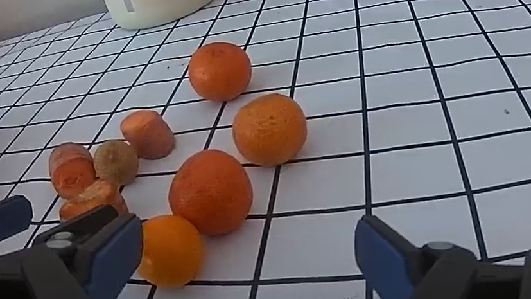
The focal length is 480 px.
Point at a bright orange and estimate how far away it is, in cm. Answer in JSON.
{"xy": [169, 251], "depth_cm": 18.7}
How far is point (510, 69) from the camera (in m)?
0.270
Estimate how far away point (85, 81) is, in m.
0.436
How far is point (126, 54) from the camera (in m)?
0.465
